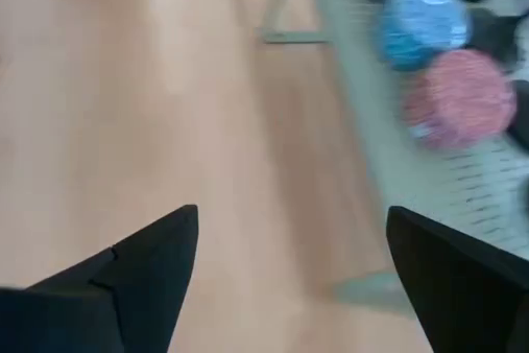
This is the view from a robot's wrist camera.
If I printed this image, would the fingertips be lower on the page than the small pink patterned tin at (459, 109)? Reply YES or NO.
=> YES
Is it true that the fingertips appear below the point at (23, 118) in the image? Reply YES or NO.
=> YES
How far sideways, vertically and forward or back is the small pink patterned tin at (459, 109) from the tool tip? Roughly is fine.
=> Right: 109 mm, up: 14 mm, forward: 109 mm
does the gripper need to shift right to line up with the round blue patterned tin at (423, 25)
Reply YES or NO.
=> YES
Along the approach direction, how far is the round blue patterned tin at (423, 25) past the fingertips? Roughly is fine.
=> 146 mm
